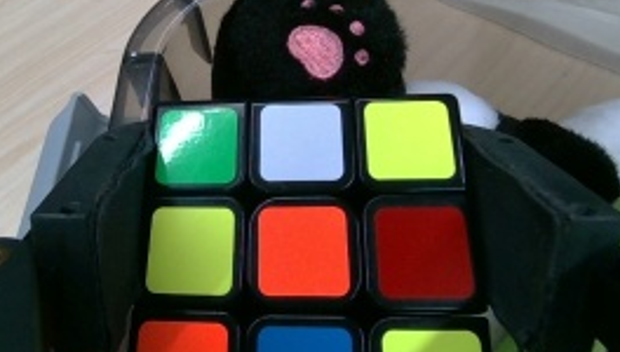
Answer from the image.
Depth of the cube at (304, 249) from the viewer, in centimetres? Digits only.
8.8
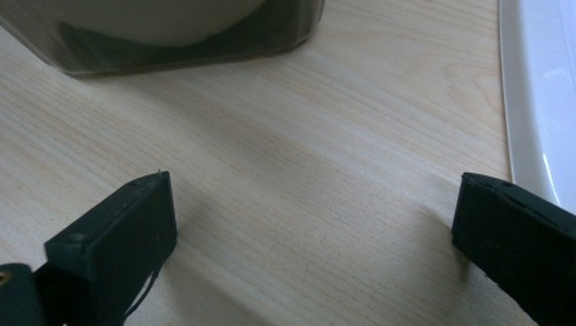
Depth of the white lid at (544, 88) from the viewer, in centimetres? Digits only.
11.5
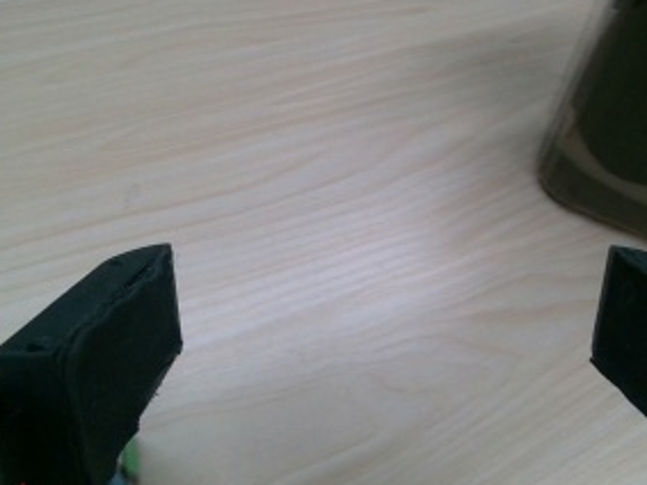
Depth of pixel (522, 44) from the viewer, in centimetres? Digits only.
34.5
